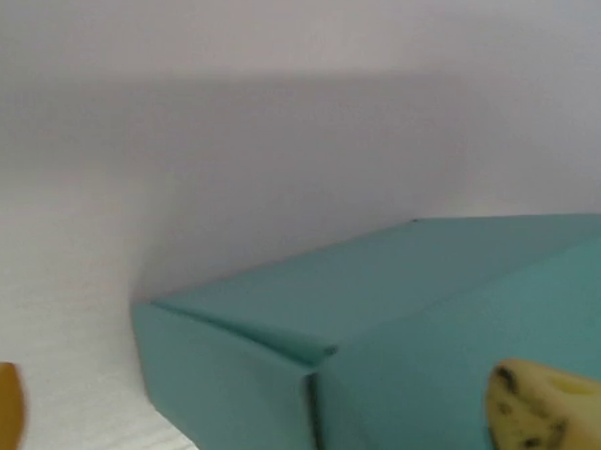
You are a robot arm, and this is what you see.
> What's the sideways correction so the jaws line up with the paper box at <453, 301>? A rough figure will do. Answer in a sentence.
Laterally, the paper box at <453, 301> lies away from the gripper tips by 0.05m right.
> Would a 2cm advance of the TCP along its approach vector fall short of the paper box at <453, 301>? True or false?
True
